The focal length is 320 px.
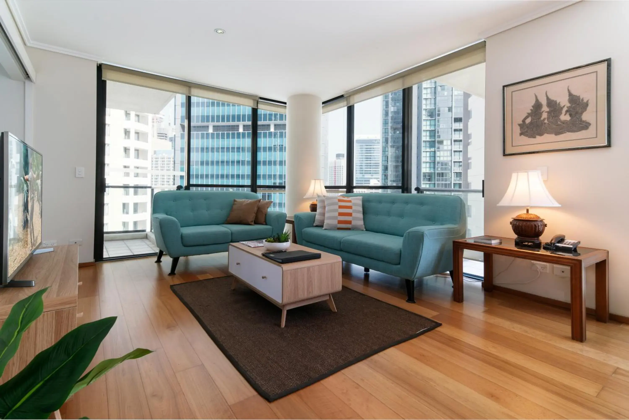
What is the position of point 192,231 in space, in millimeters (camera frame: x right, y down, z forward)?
(-1273, 228, 3320)

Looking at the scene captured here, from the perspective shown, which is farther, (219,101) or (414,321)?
(219,101)

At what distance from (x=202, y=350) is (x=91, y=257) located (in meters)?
2.71

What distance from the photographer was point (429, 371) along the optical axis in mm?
1556

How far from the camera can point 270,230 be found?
3932 mm

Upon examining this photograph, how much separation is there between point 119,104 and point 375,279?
12.4 feet

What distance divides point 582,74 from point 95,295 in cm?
413

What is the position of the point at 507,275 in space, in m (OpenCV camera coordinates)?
(1.70, 0.58, 2.82)

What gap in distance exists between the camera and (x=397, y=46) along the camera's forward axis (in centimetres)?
327

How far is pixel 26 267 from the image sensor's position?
1.69 meters

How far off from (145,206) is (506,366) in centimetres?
452

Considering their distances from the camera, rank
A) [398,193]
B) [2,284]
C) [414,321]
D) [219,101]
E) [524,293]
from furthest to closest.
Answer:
[219,101]
[398,193]
[524,293]
[414,321]
[2,284]

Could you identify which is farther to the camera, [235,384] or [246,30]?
[246,30]

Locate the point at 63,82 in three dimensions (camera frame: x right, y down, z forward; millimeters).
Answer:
(-2704, -1372, 3432)

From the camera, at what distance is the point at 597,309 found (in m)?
2.22

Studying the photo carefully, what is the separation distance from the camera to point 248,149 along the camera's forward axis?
5059mm

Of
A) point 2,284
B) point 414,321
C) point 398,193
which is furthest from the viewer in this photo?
point 398,193

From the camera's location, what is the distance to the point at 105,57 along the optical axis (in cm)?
356

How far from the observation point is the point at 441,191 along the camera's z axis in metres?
3.78

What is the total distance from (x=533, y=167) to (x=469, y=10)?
4.53 ft

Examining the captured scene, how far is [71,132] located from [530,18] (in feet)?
15.0

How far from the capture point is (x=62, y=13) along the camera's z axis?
270 cm

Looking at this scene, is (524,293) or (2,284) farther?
(524,293)
